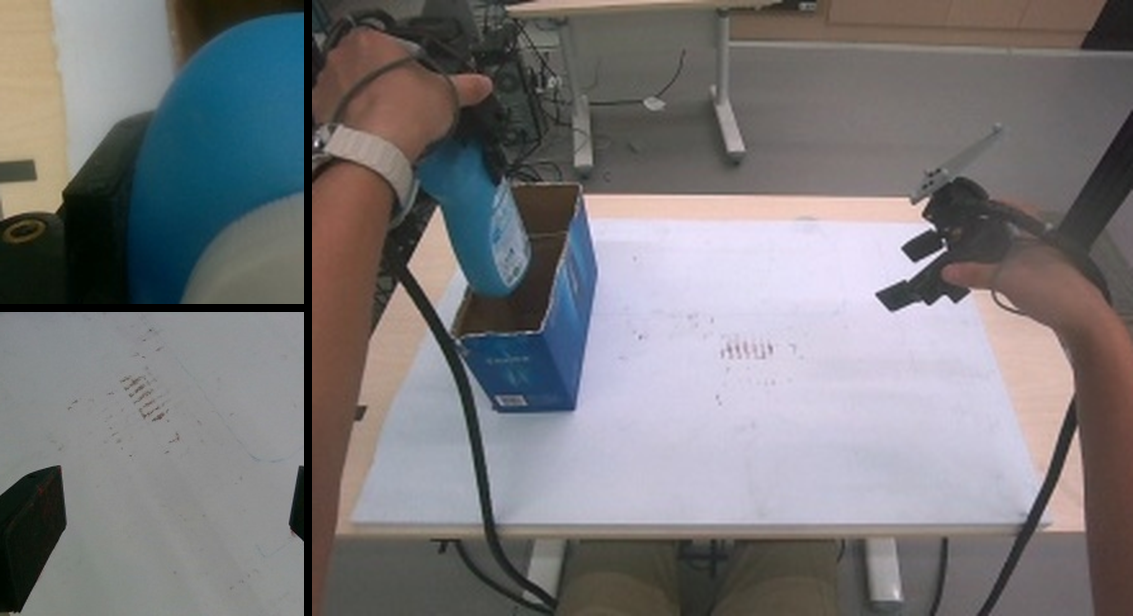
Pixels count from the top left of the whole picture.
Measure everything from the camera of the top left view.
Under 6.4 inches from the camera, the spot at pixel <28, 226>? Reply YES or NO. YES
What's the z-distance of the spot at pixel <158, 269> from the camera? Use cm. 7.6
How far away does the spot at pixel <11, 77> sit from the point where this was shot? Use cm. 45.4
